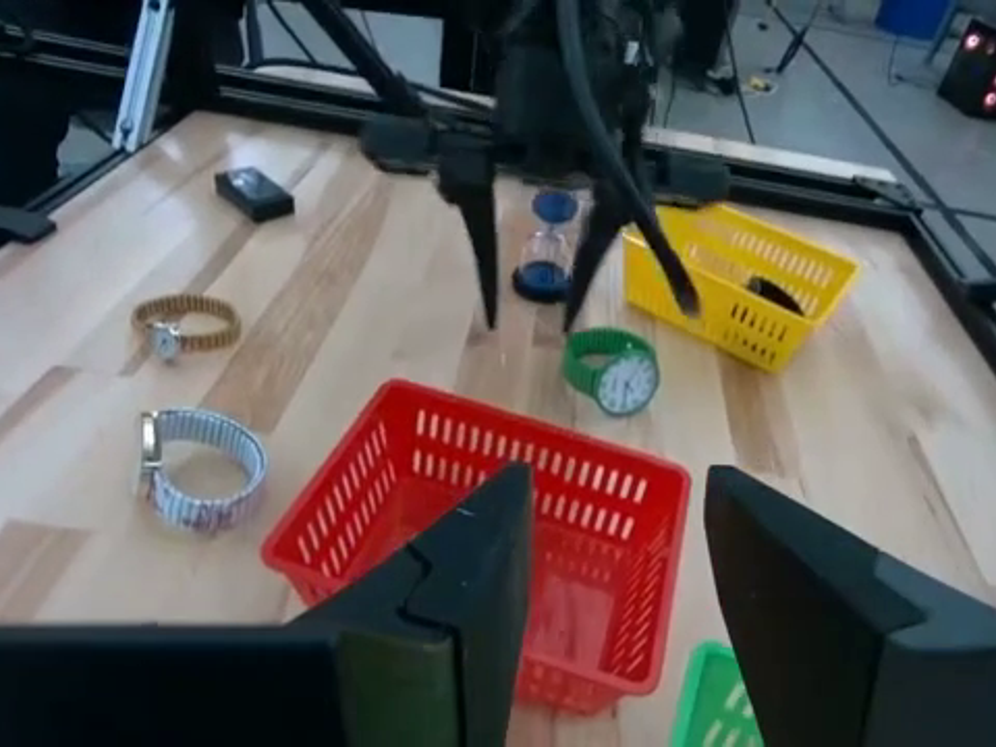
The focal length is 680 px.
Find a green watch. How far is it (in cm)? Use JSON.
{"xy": [613, 374], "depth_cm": 40.3}
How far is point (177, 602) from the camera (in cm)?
28.6
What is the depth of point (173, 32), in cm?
60.8
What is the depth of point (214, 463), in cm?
34.2
